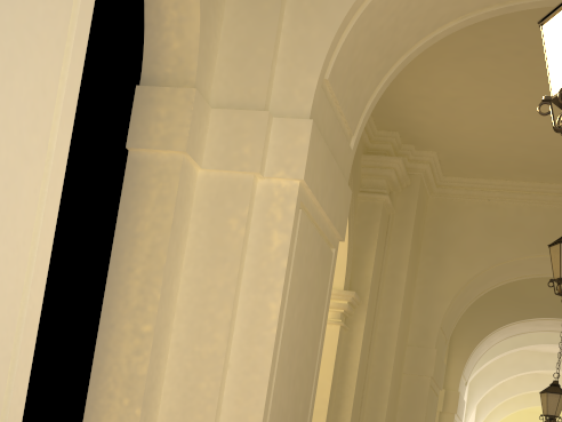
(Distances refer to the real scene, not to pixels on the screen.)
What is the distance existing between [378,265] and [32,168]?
10705 mm

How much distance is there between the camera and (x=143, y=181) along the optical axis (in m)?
6.87

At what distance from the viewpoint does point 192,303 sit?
22.4 feet

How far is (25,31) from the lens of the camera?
3.60m

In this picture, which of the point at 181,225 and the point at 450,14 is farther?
the point at 450,14

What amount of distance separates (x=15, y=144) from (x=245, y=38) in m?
3.97

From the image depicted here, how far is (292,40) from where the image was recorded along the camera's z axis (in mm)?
7360

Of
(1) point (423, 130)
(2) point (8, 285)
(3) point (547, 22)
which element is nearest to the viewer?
(2) point (8, 285)

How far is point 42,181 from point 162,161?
311cm

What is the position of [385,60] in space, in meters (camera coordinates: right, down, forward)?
(0.82, -1.15, 8.28)

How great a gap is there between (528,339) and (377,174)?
1174 cm

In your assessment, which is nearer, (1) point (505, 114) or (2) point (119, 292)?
(2) point (119, 292)

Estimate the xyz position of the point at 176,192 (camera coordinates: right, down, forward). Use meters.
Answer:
(-0.69, -0.11, 6.78)

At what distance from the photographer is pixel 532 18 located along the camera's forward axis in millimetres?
10751

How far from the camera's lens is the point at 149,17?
7.12 meters

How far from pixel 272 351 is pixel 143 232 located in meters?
1.16

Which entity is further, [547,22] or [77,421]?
[77,421]

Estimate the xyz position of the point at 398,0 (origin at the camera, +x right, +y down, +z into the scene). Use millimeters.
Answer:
(858, -1492, 7789)

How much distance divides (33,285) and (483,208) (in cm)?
1241

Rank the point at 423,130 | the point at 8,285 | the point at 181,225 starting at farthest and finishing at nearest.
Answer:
the point at 423,130 > the point at 181,225 > the point at 8,285

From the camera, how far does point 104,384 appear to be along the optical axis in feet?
21.3

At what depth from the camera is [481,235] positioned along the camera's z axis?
15.3 meters

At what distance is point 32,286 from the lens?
367 centimetres
